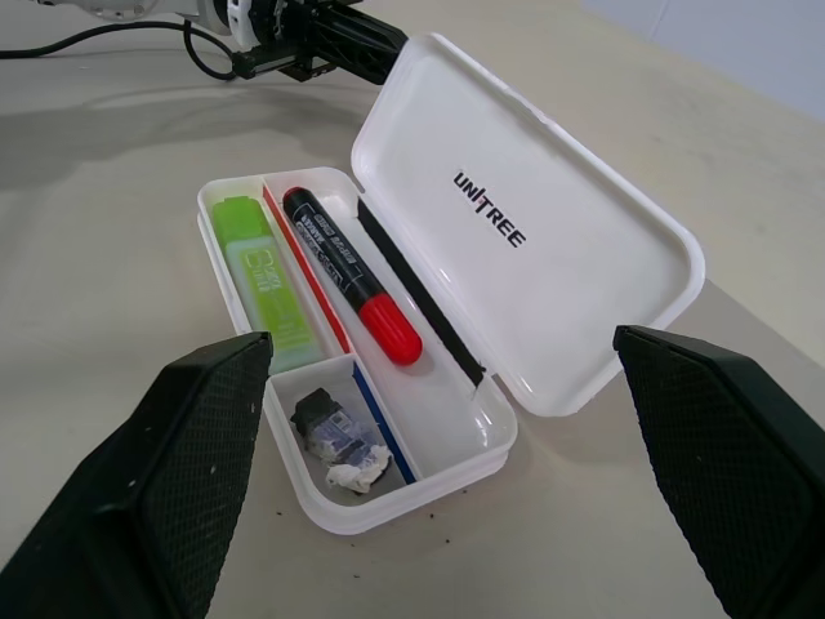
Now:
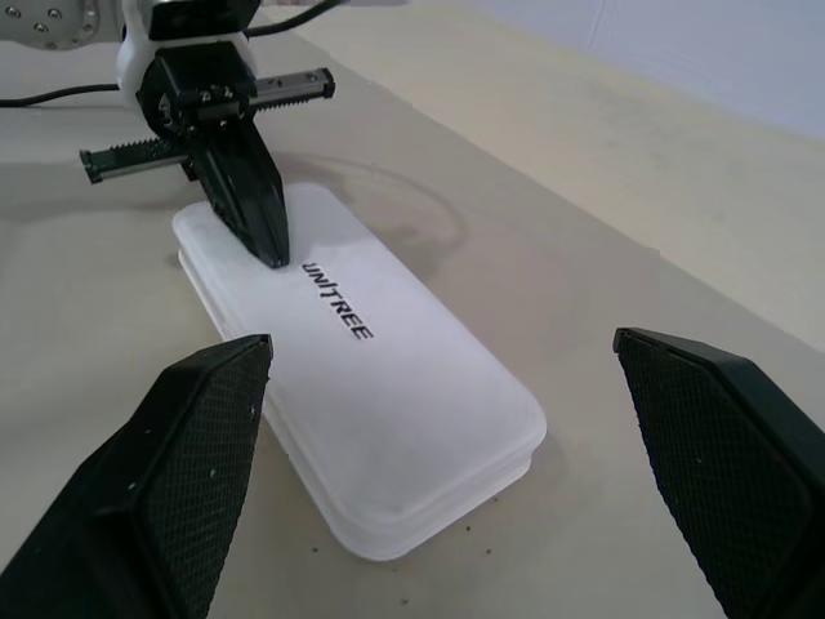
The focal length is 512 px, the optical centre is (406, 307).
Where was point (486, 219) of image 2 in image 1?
hidden
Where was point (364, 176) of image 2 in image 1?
hidden
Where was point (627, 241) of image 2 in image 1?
hidden
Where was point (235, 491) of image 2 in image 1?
on the gripper
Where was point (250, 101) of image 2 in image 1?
moved
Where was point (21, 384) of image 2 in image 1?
[43, 334]
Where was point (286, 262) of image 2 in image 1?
moved
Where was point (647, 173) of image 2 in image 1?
[690, 175]
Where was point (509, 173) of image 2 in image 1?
hidden
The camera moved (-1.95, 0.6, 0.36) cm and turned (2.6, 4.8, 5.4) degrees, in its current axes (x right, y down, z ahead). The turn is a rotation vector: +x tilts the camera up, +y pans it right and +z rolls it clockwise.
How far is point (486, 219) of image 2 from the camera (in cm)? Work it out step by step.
Same point in image 1: hidden, so can't triangulate
Estimated depth ≈ 33.3 cm
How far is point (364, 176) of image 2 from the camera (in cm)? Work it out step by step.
Same point in image 1: hidden, so can't triangulate
Estimated depth ≈ 35.3 cm
